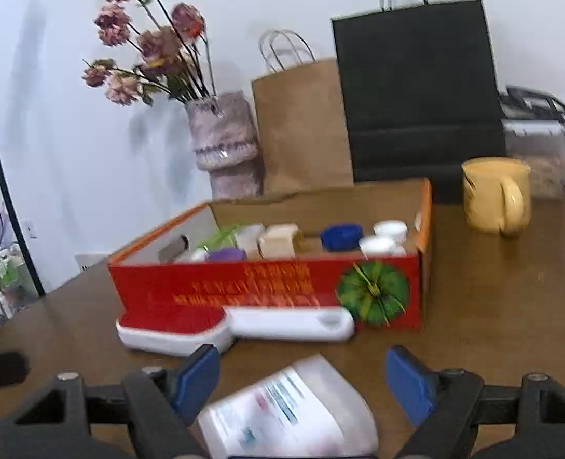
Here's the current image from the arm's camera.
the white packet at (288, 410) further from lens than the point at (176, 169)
No
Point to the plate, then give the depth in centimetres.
No plate visible
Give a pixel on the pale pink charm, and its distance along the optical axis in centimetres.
Pale pink charm not found
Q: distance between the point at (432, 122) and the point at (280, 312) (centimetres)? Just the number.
40.4
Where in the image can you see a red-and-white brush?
(225, 327)
